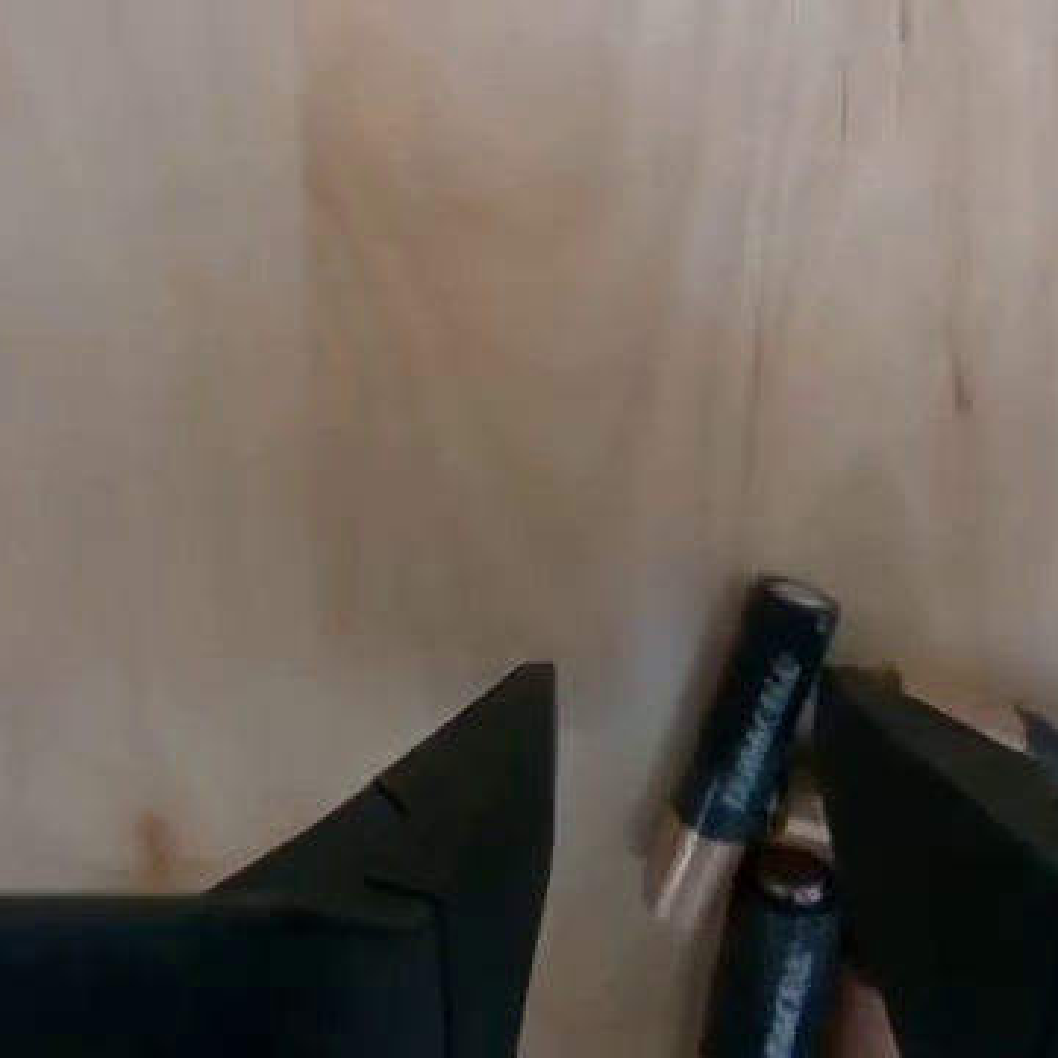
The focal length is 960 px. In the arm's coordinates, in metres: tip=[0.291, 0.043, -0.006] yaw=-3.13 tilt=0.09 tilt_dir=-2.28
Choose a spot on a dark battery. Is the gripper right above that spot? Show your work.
Dark battery: pixel (739, 747)
Where the gripper would land: (698, 694)
Gap right in the image ~ 0.004 m
Gap up in the image ~ -0.005 m
Image right, in the arm's axes = (cos(yaw), sin(yaw)) = (cos(-3.13), sin(-3.13)) = (-1.000, -0.012)
Image up, in the arm's axes = (-sin(yaw), cos(yaw)) = (0.012, -1.000)
Move = gap right * image right + gap up * image up = 0.004 * (-1.000, -0.012) + (-0.005) * (0.012, -1.000) = (-0.004, 0.005) m
Goal = tip + move = (0.291, 0.043) + (-0.004, 0.005) = (0.287, 0.048) m
Length of the move = sqrt((-0.004)**2 + 0.005**2) = 0.006 m
Lined up (within 0.02 m)? 0.006 < 0.02, so yes
